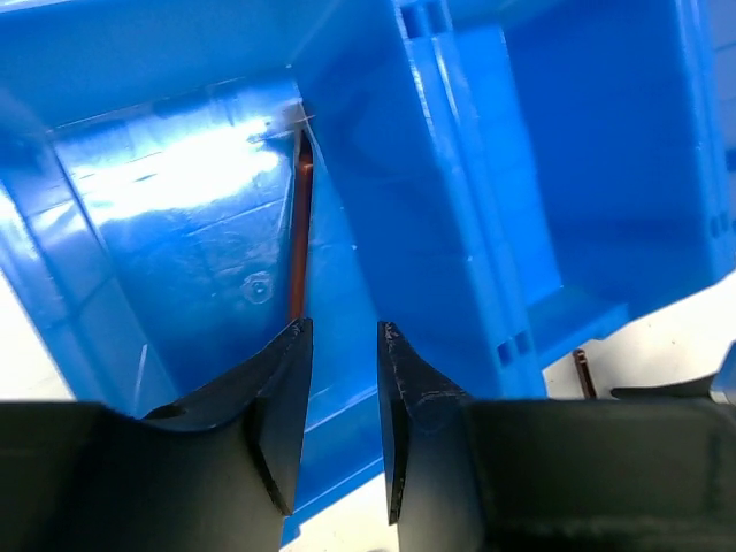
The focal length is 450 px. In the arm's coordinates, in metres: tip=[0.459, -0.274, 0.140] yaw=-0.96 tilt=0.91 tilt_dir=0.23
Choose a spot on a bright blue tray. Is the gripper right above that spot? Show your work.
Bright blue tray: at (522, 194)
Where the gripper would land: (261, 299)
Gap right in the image ≈ 0.187 m
Gap up in the image ≈ 0.068 m
Image right, in the arm's axes = (cos(yaw), sin(yaw)) = (cos(-0.96), sin(-0.96)) = (0.574, -0.819)
Image up, in the arm's axes = (-sin(yaw), cos(yaw)) = (0.819, 0.574)
Move = gap right * image right + gap up * image up = 0.187 * (0.574, -0.819) + 0.068 * (0.819, 0.574) = (0.163, -0.114) m
Target = tip + move = (0.459, -0.274) + (0.163, -0.114) = (0.622, -0.388) m
Distance to move = sqrt(0.163^2 + (-0.114)^2) = 0.199 m
Lined up (within 0.02 m)? 0.199 >= 0.02, so no
